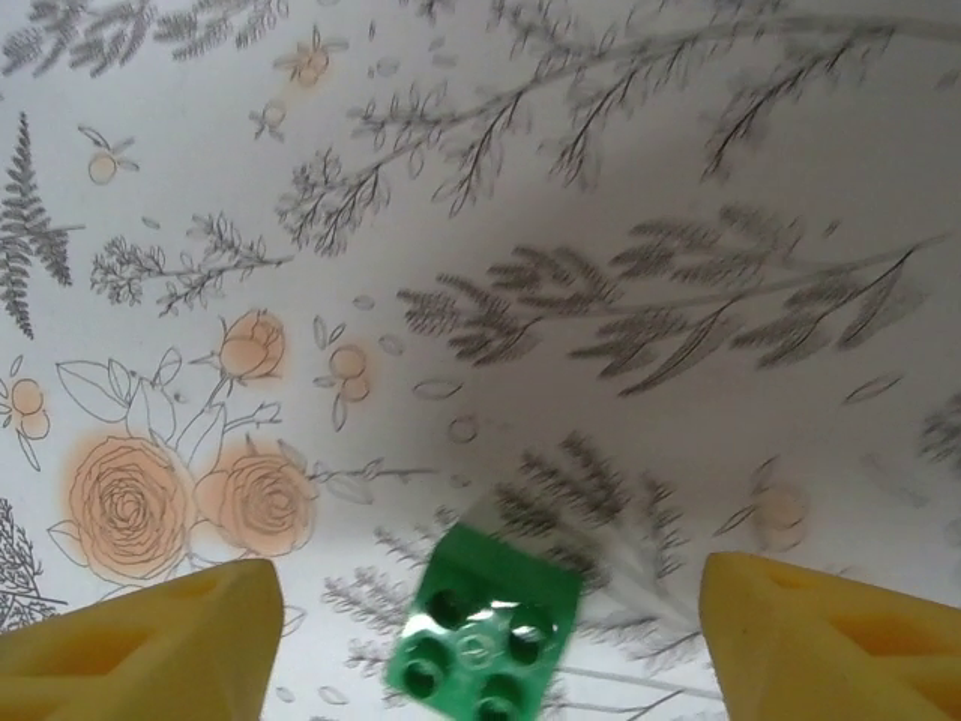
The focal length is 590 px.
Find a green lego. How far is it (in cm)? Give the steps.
Location: (482, 628)
Edge pixels: (412, 603), (559, 663)
Size in the image = √((559 − 412)² + (663 − 603)²) = 159 px
Actual size ≈ 3.1 cm
Distance = focal length × actual size ÷ size in the image = 590 × 3.1 ÷ 159 = 11.5 cm
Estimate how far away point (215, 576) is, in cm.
8.3
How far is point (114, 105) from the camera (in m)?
0.153
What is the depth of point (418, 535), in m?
0.138
